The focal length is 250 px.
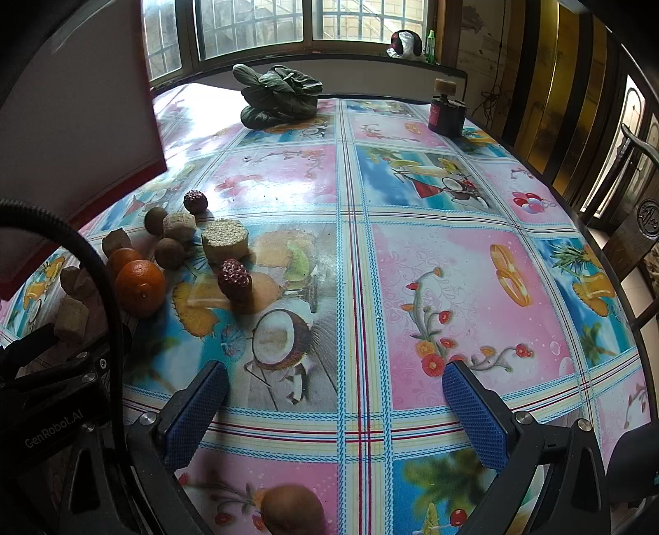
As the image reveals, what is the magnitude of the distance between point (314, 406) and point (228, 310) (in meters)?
0.07

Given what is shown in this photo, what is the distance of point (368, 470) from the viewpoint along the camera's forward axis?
87mm

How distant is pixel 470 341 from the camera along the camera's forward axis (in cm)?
12.0

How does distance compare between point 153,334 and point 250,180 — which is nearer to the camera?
point 153,334

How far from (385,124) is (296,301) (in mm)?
336

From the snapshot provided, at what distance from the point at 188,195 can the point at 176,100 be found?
0.39 m

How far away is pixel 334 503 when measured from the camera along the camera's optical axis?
0.256 ft

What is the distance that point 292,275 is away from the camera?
0.15 m

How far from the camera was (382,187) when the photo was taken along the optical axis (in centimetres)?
20.1

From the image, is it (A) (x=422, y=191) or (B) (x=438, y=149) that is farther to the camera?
(B) (x=438, y=149)

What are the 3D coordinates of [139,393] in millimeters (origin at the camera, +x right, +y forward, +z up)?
(-106, 102, -56)

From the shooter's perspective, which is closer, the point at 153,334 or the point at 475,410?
the point at 475,410

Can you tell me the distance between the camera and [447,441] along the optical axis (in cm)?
9.2

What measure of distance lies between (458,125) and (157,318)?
0.44 metres

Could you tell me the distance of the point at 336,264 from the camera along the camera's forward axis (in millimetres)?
152

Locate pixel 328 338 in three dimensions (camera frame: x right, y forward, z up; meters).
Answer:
(-0.001, 0.124, -0.023)

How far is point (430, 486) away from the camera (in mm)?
80

